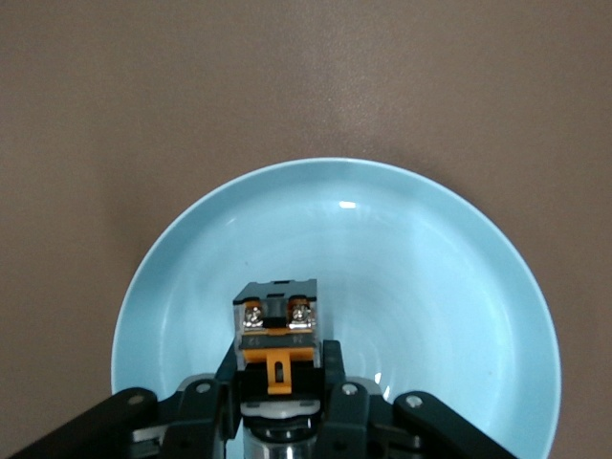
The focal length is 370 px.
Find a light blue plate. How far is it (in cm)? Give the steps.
Pixel: (432, 303)
Edge pixels: (145, 260), (552, 327)
Apparent size = sqrt((552 - 145)**2 + (327 - 260)**2) = 412 px
Actual size ~ 16.8 cm
Distance = focal length * actual size / apparent size = 370 * 16.8 / 412 = 15.1 cm
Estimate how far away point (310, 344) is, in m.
0.12
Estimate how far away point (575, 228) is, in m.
0.16
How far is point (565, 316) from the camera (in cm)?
16.6
